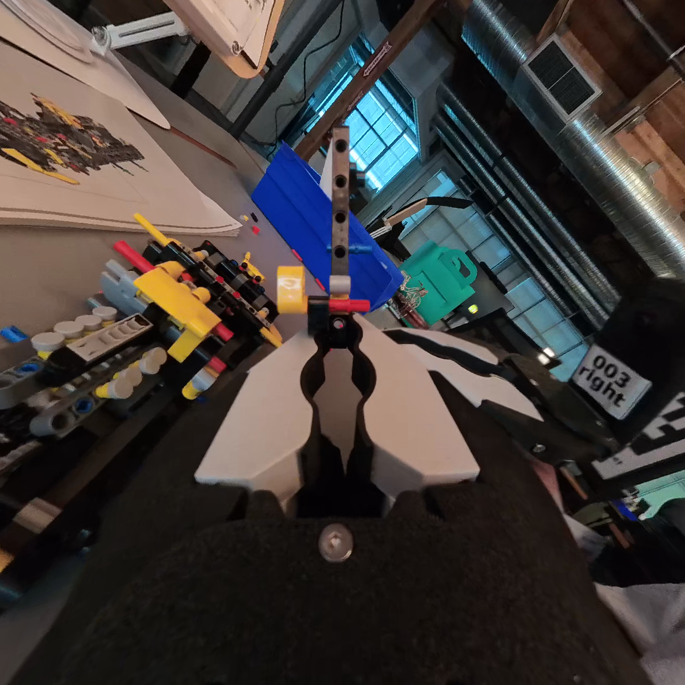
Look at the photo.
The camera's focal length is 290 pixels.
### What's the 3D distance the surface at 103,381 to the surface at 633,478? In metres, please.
Around 0.748 m

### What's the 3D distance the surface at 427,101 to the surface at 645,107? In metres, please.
Around 3.434 m

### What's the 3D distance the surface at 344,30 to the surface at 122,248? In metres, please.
Around 6.484 m

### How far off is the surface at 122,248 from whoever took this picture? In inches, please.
Around 4.4 in

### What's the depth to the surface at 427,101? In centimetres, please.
Around 492.6 cm

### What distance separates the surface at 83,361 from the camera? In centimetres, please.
Around 9.5 cm

